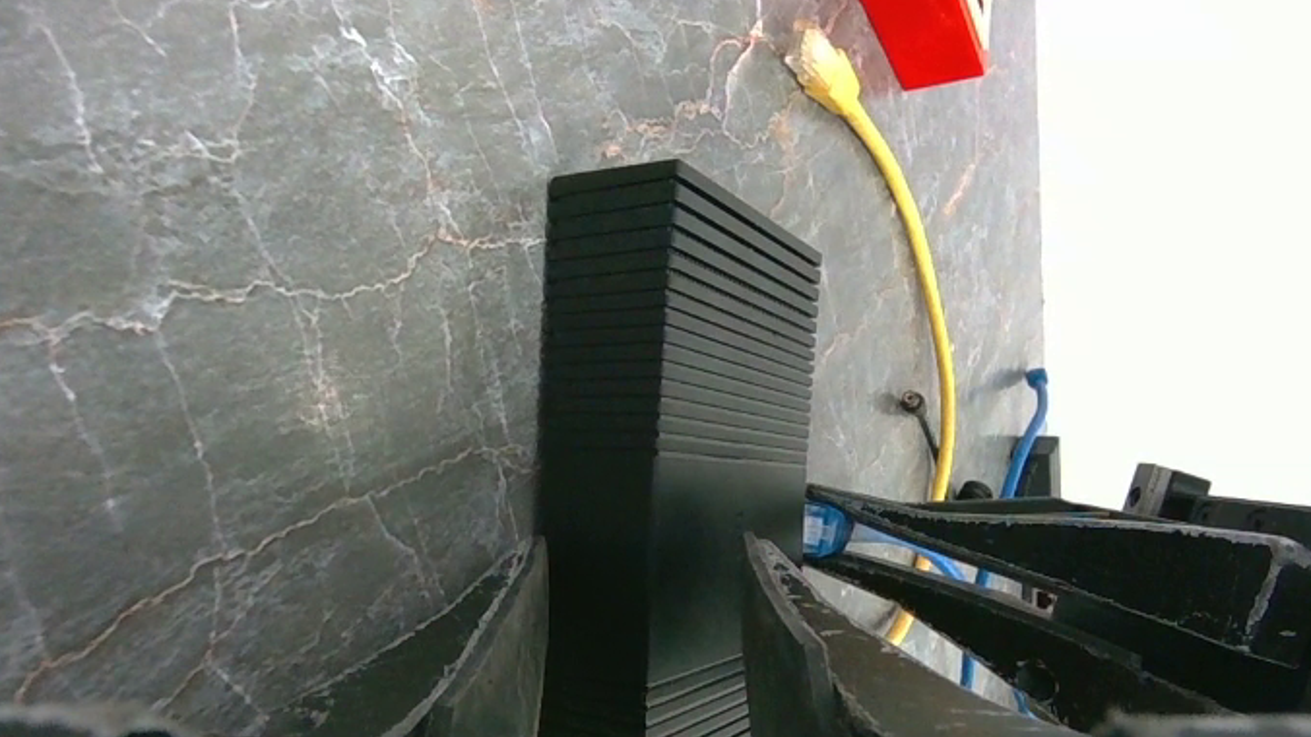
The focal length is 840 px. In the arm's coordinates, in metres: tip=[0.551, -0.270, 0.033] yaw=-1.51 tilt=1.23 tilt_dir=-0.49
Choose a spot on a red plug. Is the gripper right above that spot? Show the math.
Red plug: pixel (941, 51)
Going straight down, the gripper lands at: (644, 554)
Offset right in the image ≈ 0.187 m
Offset up in the image ≈ 0.175 m
Image right, in the arm's axes = (cos(yaw), sin(yaw)) = (cos(-1.51), sin(-1.51)) = (0.061, -0.998)
Image up, in the arm's axes = (-sin(yaw), cos(yaw)) = (0.998, 0.061)
Move = offset right × image right + offset up × image up = 0.187 × (0.061, -0.998) + 0.175 × (0.998, 0.061) = (0.186, -0.176) m
Goal = tip + move = (0.551, -0.270) + (0.186, -0.176) = (0.737, -0.446) m
Length of the move = √(0.186² + (-0.176)²) = 0.256 m
Lined up (within 0.02 m)? 0.256 ≥ 0.02, so no
